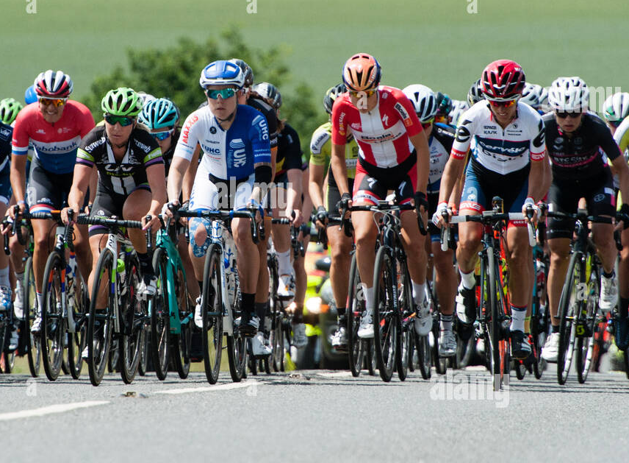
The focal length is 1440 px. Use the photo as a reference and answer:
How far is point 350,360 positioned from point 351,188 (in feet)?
6.16

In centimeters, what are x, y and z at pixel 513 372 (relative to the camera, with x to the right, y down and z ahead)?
(164, 116, 1201)

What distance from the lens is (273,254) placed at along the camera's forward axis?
11.7 meters

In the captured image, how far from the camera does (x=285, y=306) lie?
12.0m

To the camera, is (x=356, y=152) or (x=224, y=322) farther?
(x=356, y=152)

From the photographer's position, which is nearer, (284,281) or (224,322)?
(224,322)

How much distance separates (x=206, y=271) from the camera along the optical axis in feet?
31.0

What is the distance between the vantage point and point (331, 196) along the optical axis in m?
12.1

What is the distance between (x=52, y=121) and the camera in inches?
442

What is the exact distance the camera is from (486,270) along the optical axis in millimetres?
10186

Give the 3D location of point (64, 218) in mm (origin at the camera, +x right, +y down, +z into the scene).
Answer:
(-1729, -86, 9920)

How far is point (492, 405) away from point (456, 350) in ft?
7.43

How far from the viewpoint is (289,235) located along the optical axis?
38.5 feet

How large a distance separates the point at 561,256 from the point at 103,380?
3578mm

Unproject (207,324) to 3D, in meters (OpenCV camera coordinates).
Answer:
(-0.71, 0.62, 9.58)

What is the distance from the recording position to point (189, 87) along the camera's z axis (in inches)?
2445

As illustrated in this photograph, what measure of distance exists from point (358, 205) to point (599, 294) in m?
2.30

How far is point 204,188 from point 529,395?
2645mm

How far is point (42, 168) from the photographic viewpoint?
37.5ft

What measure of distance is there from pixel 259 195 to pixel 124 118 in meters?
1.14
